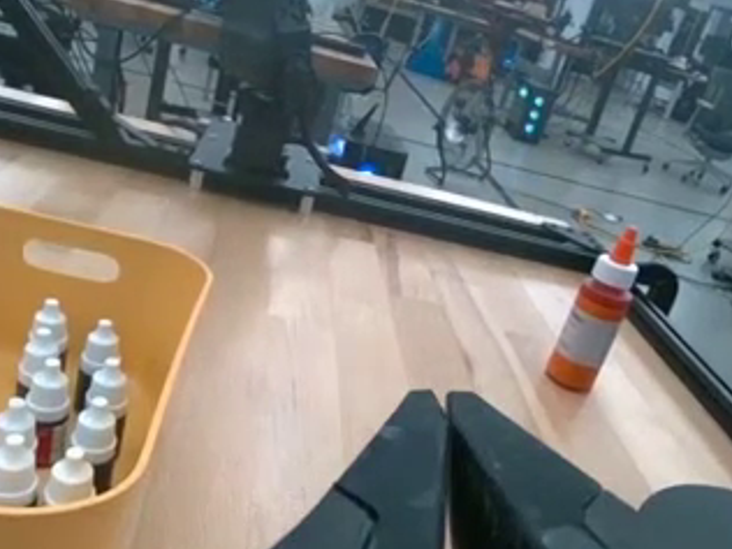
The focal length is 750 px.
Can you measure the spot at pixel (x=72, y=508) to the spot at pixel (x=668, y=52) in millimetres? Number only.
4050
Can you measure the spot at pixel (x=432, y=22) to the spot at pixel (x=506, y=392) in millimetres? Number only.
3314
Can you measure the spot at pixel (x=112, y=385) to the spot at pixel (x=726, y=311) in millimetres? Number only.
3469
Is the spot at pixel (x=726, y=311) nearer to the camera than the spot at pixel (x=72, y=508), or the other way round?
spot at pixel (x=72, y=508)
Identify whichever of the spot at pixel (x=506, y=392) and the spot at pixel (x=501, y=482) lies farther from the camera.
spot at pixel (x=506, y=392)
